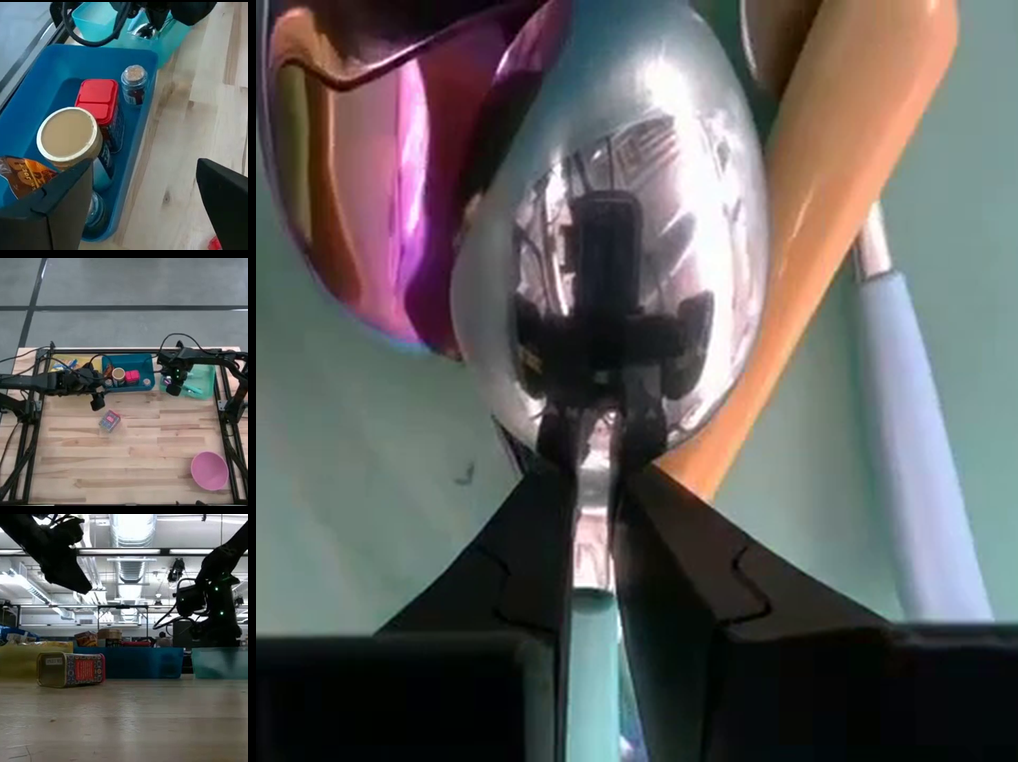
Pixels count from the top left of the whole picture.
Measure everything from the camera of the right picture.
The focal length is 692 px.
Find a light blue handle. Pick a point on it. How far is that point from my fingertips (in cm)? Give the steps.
Where the fingertips would meet: pixel (604, 496), depth ≈ 10.9 cm
Light blue handle: pixel (906, 456), depth ≈ 12.5 cm
Ahead = object depth − fingertip depth = 12.5 − 10.9 = 1.6 cm
Right of the fingertips ≈ 5.7 cm
Down from the fingertips ≈ -0.4 cm
Straight-line distance = √(ahead² + right² + down²) = √(1.6² + 5.7² + (-0.4)²) = 5.9 cm
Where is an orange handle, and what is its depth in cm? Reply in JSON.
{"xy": [834, 151], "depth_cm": 9.2}
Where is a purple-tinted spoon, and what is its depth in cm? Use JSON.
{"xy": [360, 168], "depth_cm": 8.3}
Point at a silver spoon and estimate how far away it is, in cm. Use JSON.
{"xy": [604, 234], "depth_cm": 8.2}
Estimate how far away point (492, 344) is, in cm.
8.9
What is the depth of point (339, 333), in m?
0.11
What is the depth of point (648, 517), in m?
0.08
